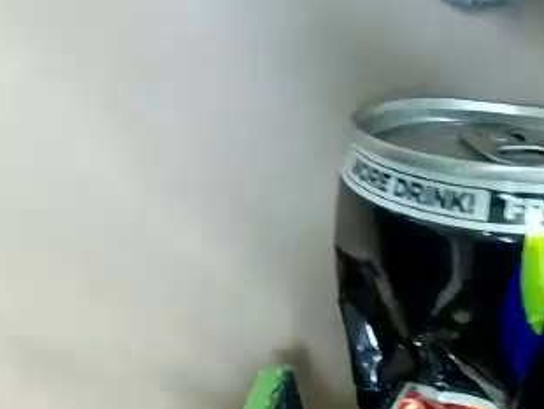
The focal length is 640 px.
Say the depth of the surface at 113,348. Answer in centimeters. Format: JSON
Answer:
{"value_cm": 16.9}
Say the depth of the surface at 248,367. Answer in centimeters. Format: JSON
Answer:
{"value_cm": 16.5}
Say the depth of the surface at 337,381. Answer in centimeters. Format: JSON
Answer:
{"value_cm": 16.3}
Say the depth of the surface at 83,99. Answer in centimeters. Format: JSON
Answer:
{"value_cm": 14.4}
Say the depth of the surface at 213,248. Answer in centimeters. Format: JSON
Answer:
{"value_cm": 15.3}
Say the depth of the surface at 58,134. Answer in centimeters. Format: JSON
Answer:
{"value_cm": 14.9}
